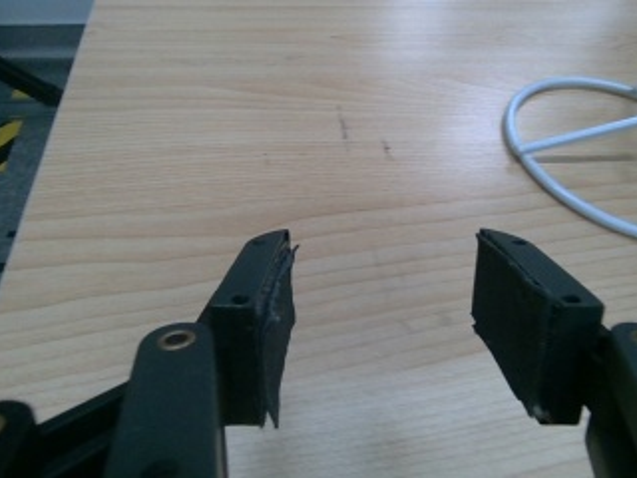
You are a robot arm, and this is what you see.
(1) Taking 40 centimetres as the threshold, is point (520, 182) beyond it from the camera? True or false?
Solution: False.
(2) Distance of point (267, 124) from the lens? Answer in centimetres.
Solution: 23.9 centimetres.
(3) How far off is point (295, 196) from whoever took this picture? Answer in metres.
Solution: 0.207 metres.
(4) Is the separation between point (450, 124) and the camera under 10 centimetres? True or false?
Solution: False.
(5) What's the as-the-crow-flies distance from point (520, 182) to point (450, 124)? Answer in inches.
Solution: 2.1 inches.
